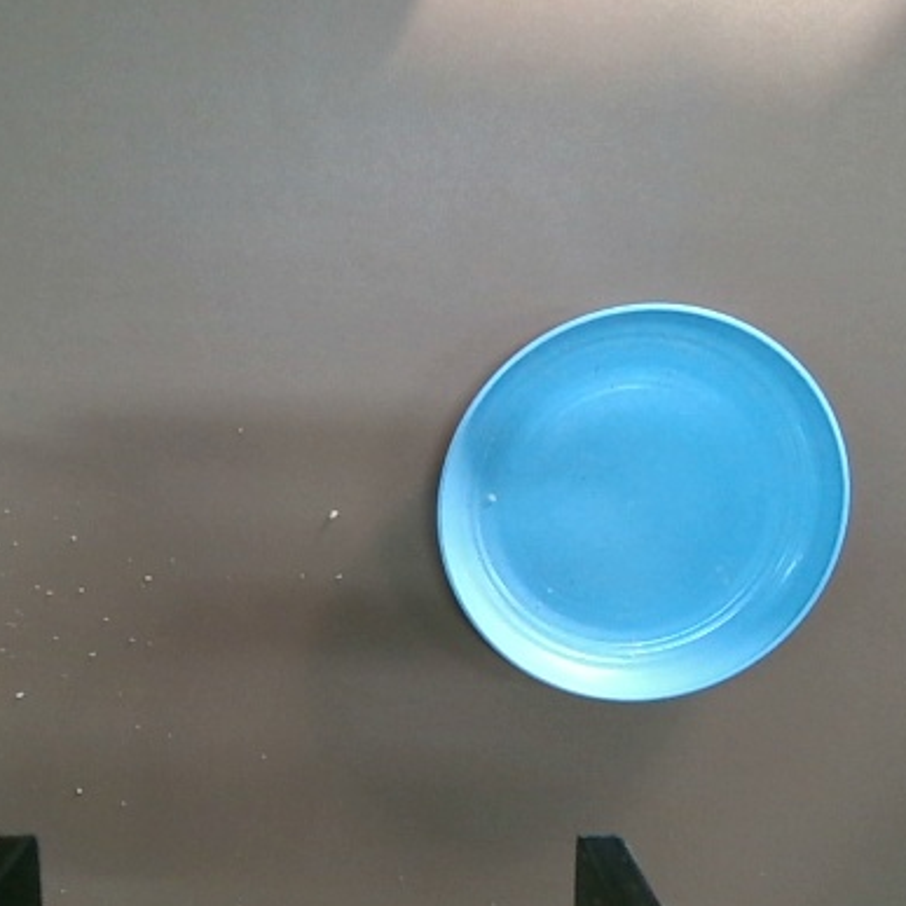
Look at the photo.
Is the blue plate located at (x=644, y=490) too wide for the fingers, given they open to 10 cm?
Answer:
Yes
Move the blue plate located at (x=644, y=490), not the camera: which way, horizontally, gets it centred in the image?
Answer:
Left
